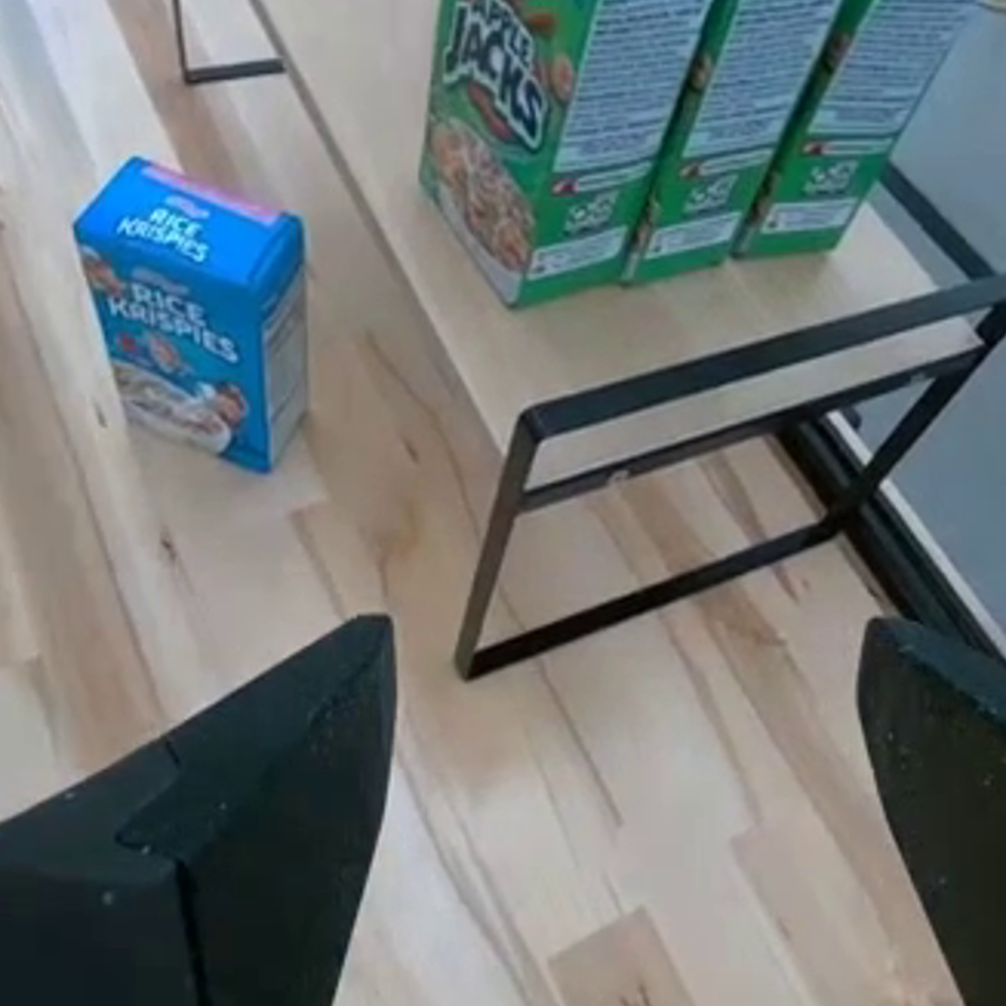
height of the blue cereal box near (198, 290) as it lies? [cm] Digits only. 12.3
